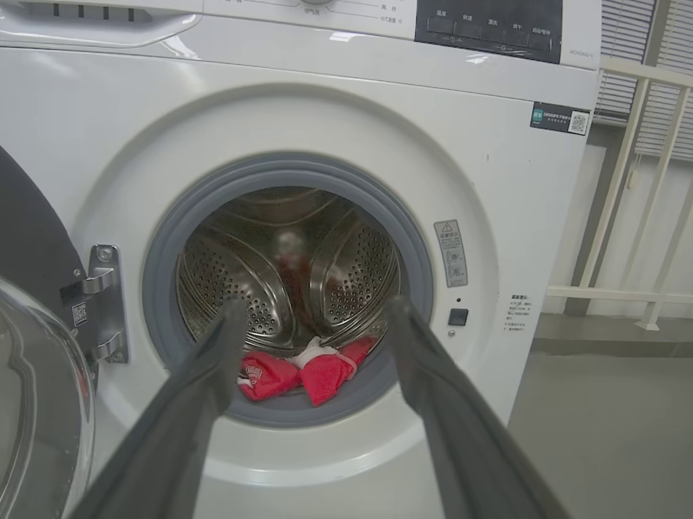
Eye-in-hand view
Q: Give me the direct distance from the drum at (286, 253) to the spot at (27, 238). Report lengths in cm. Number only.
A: 52.9
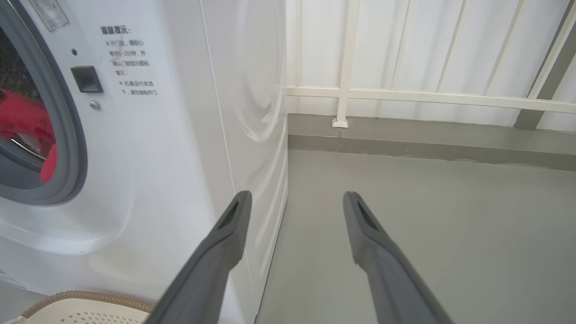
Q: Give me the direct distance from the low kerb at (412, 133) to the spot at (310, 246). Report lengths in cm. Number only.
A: 79.3
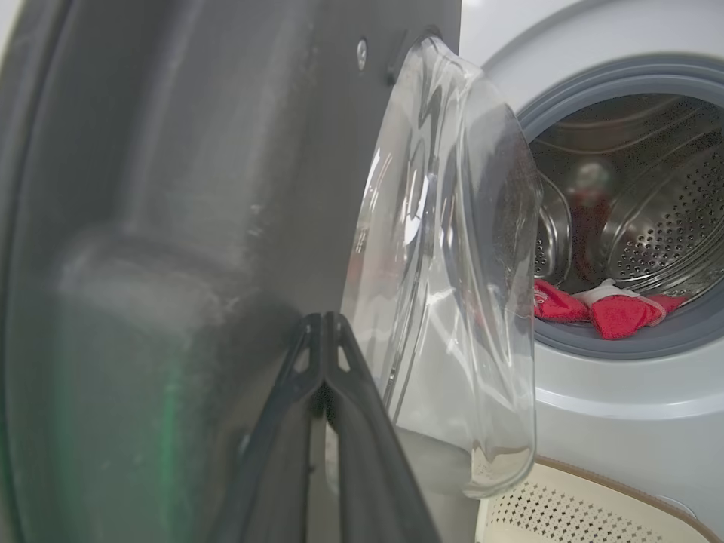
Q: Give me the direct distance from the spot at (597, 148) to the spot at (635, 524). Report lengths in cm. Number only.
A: 61.7
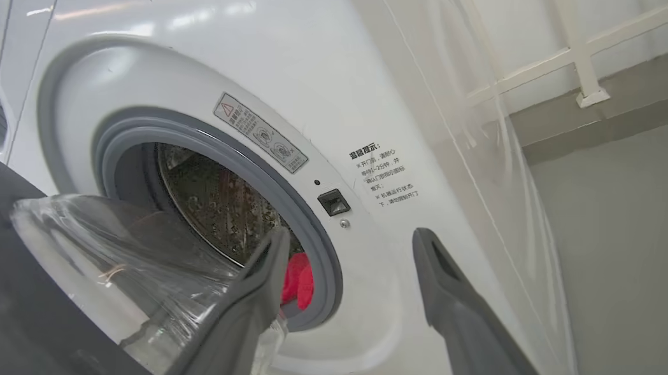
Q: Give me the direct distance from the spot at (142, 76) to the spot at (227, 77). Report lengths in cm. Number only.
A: 10.6
